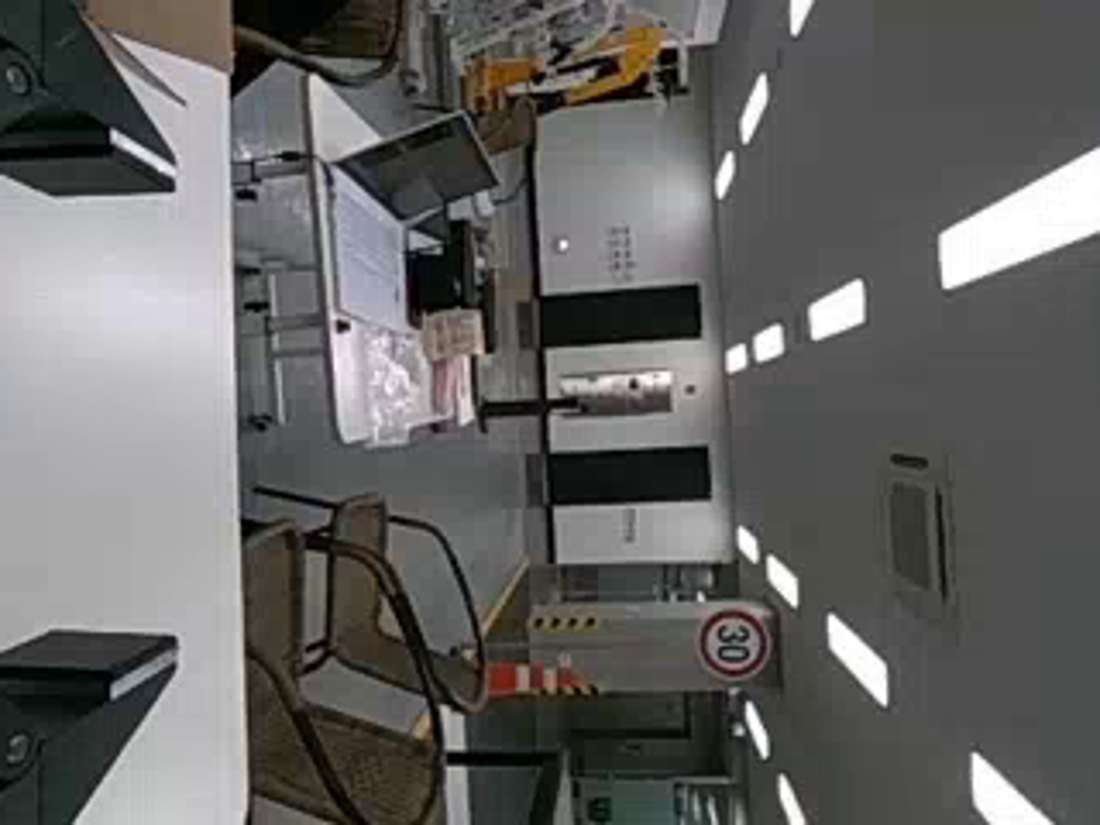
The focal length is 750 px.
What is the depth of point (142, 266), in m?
0.549
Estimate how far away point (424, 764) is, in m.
1.518
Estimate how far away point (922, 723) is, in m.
3.903
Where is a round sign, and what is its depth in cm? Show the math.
Position in the image: (730, 630)
Edges: (699, 644), (771, 644)
Size in the image = 771 - 699 = 72 px
Actual size ≈ 45.2 cm
Depth = focal length * actual size / size in the image = 750 * 45.2 / 72 = 470.8 cm
